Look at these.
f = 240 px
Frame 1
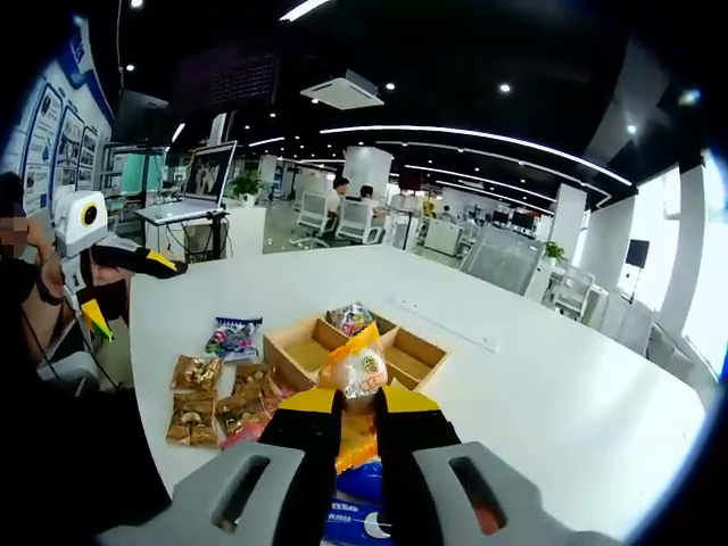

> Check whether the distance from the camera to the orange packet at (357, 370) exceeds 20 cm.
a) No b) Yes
a
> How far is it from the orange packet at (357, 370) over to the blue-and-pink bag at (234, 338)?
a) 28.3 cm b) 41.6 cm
a
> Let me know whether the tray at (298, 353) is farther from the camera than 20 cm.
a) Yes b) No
a
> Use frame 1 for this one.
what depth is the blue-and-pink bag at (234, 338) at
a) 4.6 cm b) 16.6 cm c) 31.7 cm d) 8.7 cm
c
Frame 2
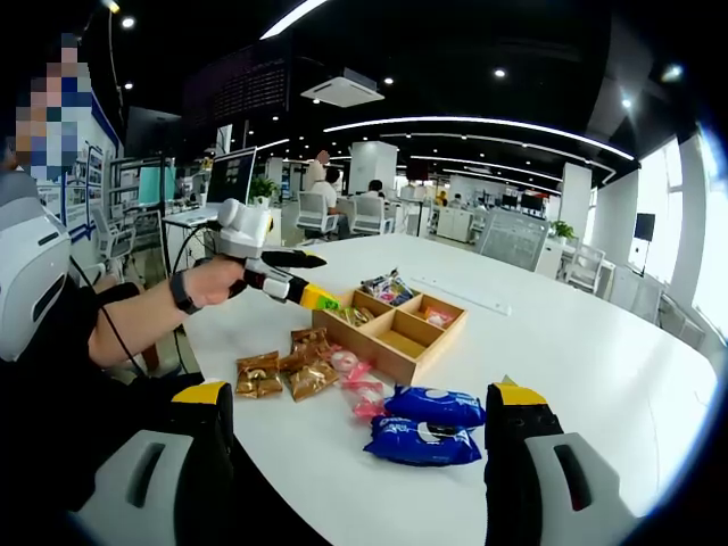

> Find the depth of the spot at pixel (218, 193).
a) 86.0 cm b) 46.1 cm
a
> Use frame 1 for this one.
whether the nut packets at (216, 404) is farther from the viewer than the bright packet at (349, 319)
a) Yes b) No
b
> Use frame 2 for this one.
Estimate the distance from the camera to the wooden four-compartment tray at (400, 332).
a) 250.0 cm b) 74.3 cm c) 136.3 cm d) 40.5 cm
d
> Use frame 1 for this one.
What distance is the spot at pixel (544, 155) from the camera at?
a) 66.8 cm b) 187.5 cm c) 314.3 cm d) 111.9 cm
c
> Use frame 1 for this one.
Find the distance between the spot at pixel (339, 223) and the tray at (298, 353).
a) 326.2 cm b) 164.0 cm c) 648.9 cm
a
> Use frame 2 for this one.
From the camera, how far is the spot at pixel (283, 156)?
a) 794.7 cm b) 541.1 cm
b
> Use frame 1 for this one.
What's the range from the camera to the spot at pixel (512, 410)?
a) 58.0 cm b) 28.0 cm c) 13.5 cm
b
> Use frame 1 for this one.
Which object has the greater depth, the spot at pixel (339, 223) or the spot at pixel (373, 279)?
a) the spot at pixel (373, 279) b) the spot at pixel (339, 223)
b
